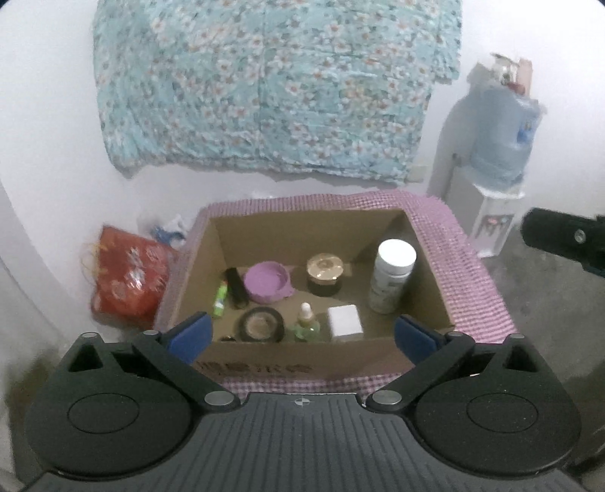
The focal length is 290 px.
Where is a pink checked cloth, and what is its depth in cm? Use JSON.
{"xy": [476, 280], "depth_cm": 42.9}
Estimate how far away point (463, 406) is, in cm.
5.1
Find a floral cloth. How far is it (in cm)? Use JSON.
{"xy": [272, 83], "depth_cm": 81.9}
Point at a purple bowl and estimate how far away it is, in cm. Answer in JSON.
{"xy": [266, 282], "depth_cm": 43.6}
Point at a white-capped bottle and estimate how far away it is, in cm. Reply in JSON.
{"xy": [393, 276], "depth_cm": 33.8}
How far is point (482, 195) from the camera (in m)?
0.888
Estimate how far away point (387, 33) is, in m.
0.708
